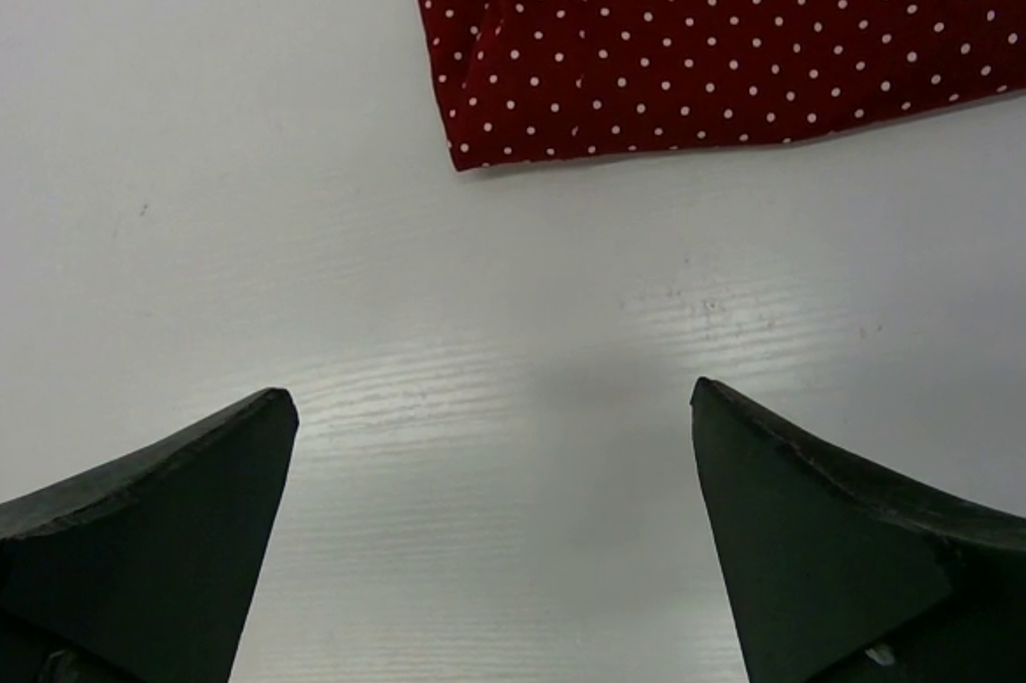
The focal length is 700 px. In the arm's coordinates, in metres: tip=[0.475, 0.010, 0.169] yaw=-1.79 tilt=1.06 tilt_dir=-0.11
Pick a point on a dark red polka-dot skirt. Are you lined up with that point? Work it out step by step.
Dark red polka-dot skirt: at (603, 18)
Where the gripper would land if it went straight down: (564, 415)
Gap right in the picture ≈ 0.022 m
Gap up in the picture ≈ 0.153 m
Picture right, in the arm's axes = (cos(yaw), sin(yaw)) = (cos(-1.79), sin(-1.79)) = (-0.217, -0.976)
Picture up, in the arm's axes = (-sin(yaw), cos(yaw)) = (0.976, -0.217)
Move = gap right × picture right + gap up × picture up = 0.022 × (-0.217, -0.976) + 0.153 × (0.976, -0.217) = (0.145, -0.055) m
Goal = tip + move = (0.475, 0.010) + (0.145, -0.055) = (0.620, -0.045) m
Distance to move = √(0.145² + (-0.055)²) = 0.155 m
Lined up (within 0.02 m)? 0.155 ≥ 0.02, so no
